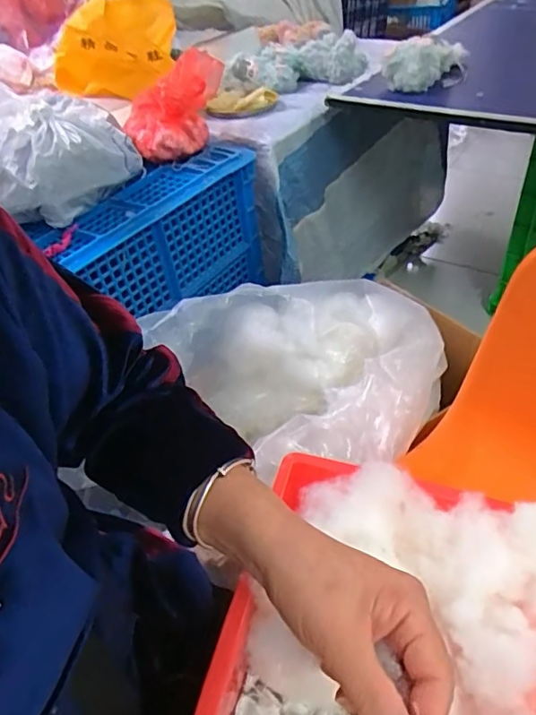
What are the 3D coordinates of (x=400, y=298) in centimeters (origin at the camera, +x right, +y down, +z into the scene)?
(19.6, -8.7, 79.4)

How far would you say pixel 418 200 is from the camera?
1.40m

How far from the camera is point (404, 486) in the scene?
0.45 metres

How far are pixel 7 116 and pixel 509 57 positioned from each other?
1189mm

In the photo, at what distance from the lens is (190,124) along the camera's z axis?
0.82 metres

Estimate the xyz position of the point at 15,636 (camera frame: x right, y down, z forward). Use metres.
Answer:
(-0.127, 0.141, 0.271)

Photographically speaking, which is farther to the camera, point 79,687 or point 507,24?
point 507,24

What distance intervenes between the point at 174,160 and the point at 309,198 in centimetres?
26.2

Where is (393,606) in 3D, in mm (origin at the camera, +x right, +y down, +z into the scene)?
(67, 133, 286)

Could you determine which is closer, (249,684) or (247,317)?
(249,684)

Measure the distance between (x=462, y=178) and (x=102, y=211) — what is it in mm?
1634

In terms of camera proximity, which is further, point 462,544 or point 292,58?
point 292,58

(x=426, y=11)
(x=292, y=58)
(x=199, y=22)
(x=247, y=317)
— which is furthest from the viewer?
(x=426, y=11)

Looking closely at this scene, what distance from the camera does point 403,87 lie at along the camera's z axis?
0.88m

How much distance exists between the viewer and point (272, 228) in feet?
3.10

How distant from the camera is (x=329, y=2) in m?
1.55

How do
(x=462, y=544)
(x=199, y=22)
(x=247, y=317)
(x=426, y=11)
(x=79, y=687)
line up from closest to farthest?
(x=79, y=687) < (x=462, y=544) < (x=247, y=317) < (x=199, y=22) < (x=426, y=11)

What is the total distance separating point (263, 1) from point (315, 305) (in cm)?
124.8

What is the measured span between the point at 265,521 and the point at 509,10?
1.39 m

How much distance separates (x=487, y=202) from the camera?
6.468ft

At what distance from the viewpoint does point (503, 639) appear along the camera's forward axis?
36.9 centimetres

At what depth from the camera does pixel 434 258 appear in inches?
60.02

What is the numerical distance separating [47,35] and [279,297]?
83.8 cm
